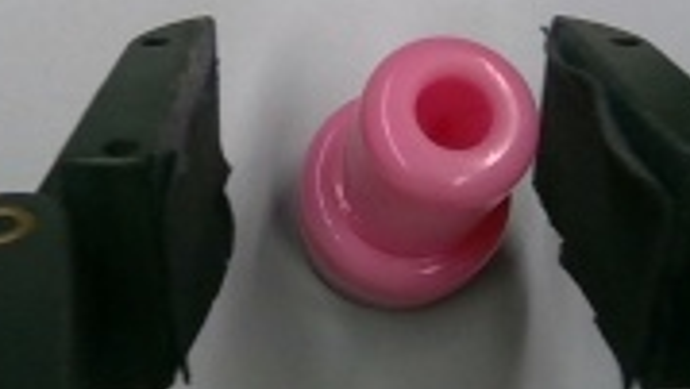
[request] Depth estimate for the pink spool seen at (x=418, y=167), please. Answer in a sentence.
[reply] I'd estimate 8.0 centimeters.
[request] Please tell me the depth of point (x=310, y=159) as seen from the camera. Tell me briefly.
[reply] 10.5 centimeters from the camera.
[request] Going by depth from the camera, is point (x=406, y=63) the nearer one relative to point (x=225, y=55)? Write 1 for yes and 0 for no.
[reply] 1
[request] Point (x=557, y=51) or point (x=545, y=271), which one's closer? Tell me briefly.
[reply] Going with point (x=557, y=51).
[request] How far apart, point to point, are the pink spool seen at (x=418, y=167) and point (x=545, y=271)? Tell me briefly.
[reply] Straight line: 4.5 centimeters.
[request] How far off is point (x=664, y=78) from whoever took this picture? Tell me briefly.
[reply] 8.3 centimeters.
